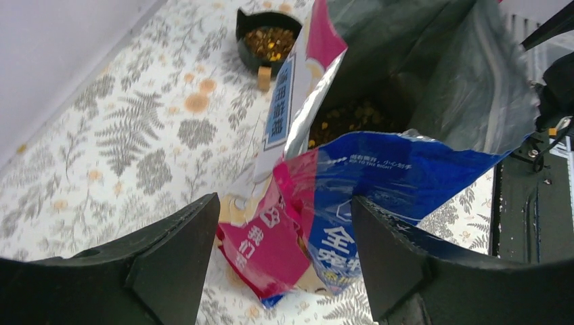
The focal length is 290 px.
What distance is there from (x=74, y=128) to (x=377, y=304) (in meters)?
0.521

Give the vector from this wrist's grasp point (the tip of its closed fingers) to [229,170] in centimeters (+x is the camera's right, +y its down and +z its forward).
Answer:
(-9.0, -1.1, 30.5)

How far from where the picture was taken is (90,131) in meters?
0.458

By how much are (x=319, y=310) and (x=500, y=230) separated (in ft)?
1.033

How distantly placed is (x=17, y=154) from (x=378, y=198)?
0.536m

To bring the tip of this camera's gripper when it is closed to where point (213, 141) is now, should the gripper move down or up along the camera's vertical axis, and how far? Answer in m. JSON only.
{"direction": "up", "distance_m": 0.057}

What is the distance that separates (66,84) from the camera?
48.1cm

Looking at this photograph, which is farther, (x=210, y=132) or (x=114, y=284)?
(x=210, y=132)

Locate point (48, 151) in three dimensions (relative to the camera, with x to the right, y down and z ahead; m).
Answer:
(-0.364, -0.022, 0.437)

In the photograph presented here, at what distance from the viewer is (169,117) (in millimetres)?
483

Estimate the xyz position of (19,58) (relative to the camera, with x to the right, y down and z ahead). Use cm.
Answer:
(-37.2, -14.8, 39.9)

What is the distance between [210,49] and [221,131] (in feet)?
0.612

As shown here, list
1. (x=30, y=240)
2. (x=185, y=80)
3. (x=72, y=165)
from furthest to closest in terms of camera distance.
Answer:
(x=185, y=80), (x=72, y=165), (x=30, y=240)

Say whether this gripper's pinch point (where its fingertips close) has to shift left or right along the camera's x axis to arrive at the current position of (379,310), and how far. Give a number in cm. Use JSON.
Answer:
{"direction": "right", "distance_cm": 3.6}

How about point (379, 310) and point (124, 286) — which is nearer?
point (124, 286)

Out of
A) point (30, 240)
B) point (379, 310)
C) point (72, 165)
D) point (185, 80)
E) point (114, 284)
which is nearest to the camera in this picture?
point (114, 284)

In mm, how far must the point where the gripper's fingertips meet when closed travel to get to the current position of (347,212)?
34

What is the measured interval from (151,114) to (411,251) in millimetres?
491

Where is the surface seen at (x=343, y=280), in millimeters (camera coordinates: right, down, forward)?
(42, 88, 222)

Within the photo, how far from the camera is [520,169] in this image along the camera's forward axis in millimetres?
505

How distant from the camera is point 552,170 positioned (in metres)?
0.511

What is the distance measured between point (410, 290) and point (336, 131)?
0.364m

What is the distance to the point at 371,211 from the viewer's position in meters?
0.120

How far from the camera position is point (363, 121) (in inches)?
16.88

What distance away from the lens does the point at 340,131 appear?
43.4 centimetres

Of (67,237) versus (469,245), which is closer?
(67,237)

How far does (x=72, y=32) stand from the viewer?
0.458m
